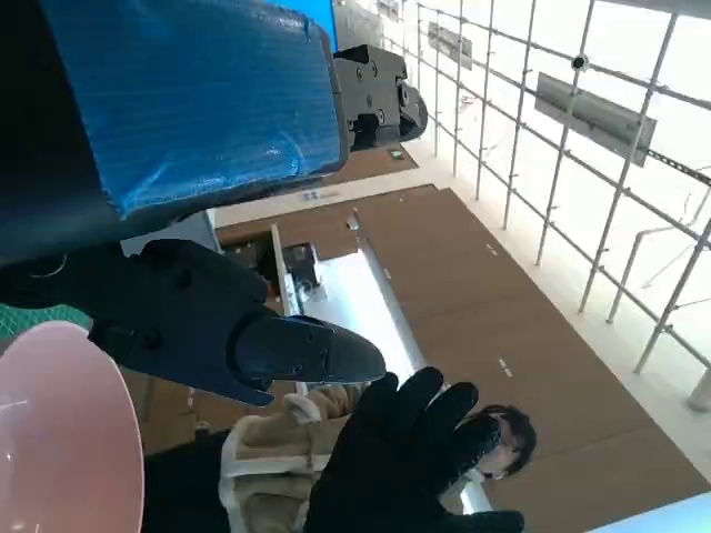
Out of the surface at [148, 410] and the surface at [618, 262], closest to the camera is the surface at [148, 410].
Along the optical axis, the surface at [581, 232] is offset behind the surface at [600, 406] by 1.01 m.
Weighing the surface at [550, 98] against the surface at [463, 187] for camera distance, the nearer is the surface at [550, 98].
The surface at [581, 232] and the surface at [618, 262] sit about 0.34 m from each other.
